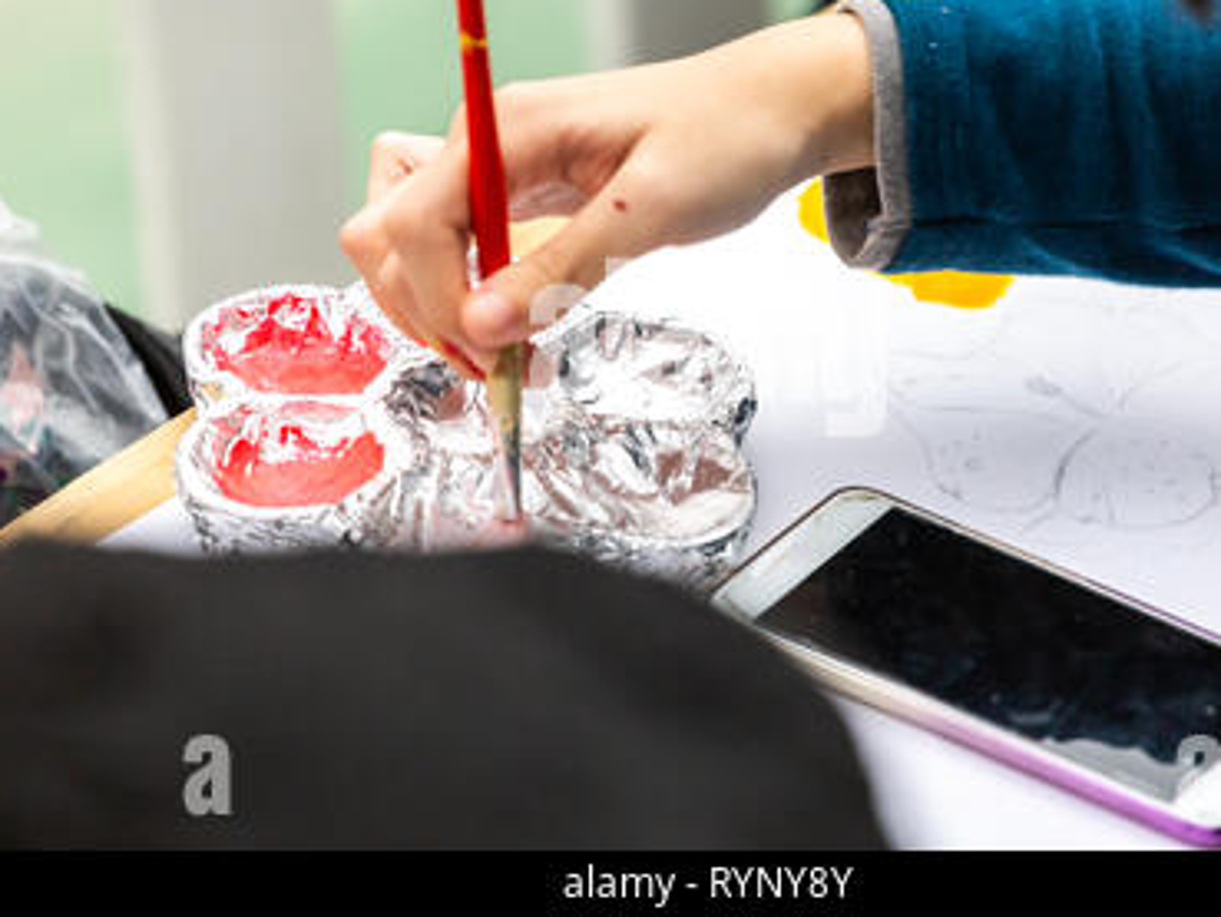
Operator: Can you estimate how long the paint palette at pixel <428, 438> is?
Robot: 5.4 inches.
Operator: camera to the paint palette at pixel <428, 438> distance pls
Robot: About 29.8 inches.
